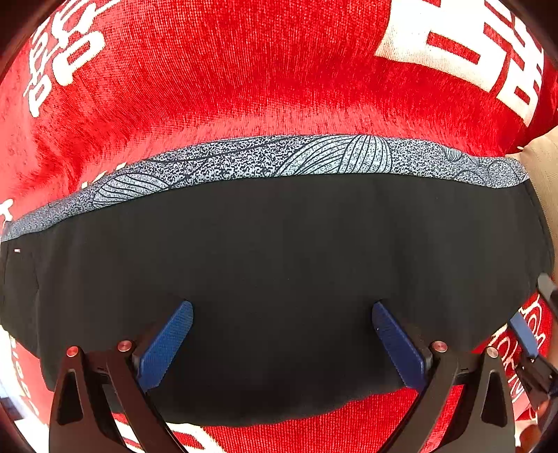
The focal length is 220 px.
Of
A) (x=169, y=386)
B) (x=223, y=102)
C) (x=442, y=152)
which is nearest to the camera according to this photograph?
(x=169, y=386)

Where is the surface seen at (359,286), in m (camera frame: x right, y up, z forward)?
(0.046, -0.029, 0.119)

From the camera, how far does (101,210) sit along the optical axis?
14.5cm

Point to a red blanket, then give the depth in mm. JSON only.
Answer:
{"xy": [227, 70], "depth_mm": 149}

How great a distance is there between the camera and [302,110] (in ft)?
0.63

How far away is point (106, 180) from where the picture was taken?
14.9 centimetres

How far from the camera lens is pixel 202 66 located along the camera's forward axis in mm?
138

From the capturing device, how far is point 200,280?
12.5 centimetres

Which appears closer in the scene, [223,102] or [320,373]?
[320,373]

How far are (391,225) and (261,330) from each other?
0.343 feet

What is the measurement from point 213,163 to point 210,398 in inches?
6.16

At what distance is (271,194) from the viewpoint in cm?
13.9

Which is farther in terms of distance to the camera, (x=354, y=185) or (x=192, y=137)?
(x=192, y=137)

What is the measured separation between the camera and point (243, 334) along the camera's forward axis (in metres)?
0.11

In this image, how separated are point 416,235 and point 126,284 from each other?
0.21 meters

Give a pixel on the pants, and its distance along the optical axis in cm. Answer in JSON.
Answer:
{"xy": [279, 279], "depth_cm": 12.3}

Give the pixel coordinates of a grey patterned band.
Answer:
[314, 157]

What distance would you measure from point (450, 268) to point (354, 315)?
0.08 metres

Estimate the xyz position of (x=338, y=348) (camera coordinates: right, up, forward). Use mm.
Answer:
(32, -63, 107)

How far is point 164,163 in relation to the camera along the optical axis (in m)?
0.15
